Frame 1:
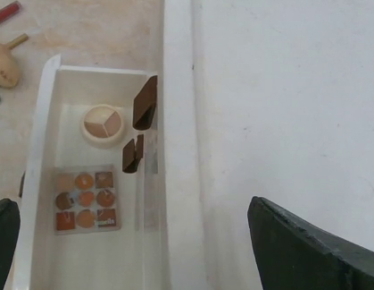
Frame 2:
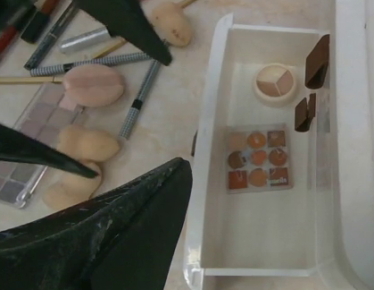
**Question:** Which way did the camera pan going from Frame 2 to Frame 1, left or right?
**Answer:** right

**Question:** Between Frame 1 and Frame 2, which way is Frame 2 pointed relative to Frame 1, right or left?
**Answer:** left

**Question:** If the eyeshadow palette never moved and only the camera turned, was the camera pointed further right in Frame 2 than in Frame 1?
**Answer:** no

